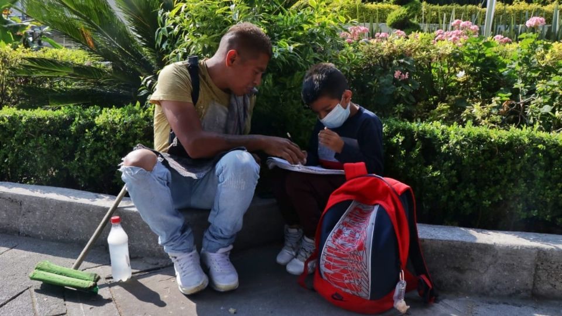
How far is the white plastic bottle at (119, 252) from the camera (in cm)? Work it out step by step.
Opposite edges: (115, 215), (121, 281)
True span: about 35.7 cm
Span in pixels = sqrt((121 - 115)^2 + (281 - 215)^2) = 66 px
Focal length: about 500 px
Depth = focal length * true span / span in pixels = 500 * 35.7 / 66 = 270.5 cm
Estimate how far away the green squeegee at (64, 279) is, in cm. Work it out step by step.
Opposite edges: (31, 272), (98, 288)
True span: about 34.9 cm
Span in pixels = sqrt((98 - 31)^2 + (288 - 272)^2) = 69 px
Depth = focal length * true span / span in pixels = 500 * 34.9 / 69 = 252.9 cm
